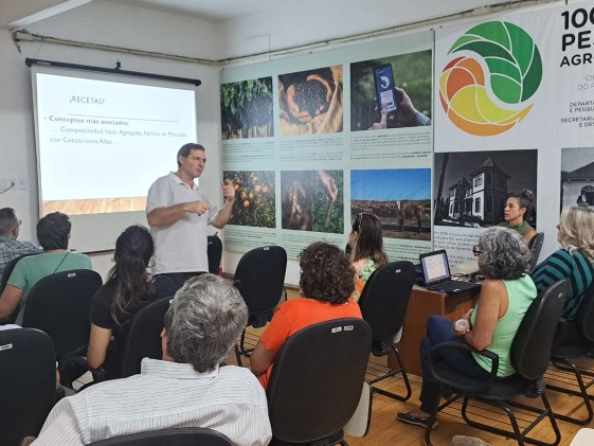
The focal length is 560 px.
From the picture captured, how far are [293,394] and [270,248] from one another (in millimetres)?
2138

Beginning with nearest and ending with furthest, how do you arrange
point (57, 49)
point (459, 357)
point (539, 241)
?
point (459, 357) < point (539, 241) < point (57, 49)

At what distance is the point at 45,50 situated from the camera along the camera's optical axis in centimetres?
572

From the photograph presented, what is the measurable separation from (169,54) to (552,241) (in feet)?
15.5

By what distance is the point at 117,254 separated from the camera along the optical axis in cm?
246

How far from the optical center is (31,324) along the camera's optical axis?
281 centimetres

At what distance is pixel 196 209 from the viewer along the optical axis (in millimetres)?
3596

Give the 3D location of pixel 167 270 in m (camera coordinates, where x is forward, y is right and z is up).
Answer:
(3.73, -0.86, -0.32)

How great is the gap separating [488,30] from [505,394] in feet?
10.9

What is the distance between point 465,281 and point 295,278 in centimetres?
294

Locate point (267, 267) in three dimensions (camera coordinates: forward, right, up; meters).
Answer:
(3.98, -0.21, -0.31)

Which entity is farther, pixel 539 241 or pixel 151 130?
pixel 151 130

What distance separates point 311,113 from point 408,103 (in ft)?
4.13

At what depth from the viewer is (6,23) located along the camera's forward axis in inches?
207

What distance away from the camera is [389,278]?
10.3ft

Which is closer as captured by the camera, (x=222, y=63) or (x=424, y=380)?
(x=424, y=380)

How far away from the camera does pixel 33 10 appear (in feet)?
16.2

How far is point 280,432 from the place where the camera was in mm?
1915

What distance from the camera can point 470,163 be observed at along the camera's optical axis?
4.95 metres

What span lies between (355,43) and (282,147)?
149 cm

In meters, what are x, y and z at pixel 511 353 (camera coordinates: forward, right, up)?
(2.59, 0.99, -0.60)

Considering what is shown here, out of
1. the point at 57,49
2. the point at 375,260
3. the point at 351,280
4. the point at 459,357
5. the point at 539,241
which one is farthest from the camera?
the point at 57,49
